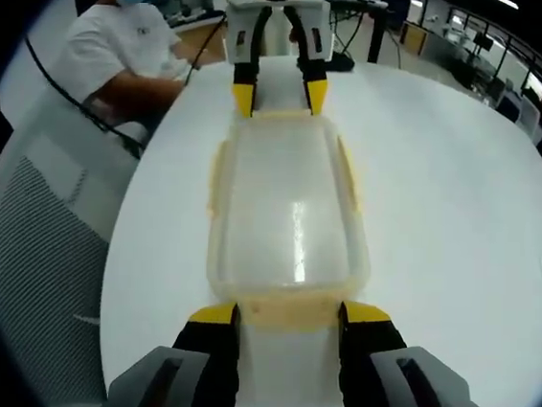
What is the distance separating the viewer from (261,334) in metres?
0.110

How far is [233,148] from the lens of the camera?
188 millimetres

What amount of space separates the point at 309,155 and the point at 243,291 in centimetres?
12.8

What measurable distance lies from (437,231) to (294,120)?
7.18 inches

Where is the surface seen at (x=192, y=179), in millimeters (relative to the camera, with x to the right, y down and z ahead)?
(-72, -22, 177)

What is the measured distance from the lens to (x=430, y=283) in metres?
0.113

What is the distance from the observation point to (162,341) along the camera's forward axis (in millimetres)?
108

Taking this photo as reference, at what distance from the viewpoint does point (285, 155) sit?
18.1 cm

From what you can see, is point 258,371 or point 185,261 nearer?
point 258,371

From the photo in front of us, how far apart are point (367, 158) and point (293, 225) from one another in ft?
0.335

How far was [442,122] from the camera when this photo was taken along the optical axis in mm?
215

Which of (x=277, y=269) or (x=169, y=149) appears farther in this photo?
(x=169, y=149)

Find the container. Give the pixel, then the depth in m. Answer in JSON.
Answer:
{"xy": [285, 212], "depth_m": 0.151}

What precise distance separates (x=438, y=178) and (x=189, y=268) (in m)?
0.252

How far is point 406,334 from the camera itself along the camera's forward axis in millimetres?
97

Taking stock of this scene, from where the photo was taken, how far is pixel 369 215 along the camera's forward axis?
0.147 metres

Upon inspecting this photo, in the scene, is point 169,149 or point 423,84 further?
point 423,84

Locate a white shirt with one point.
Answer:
[122, 58]

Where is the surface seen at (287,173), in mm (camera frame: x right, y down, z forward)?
(14, -25, 170)
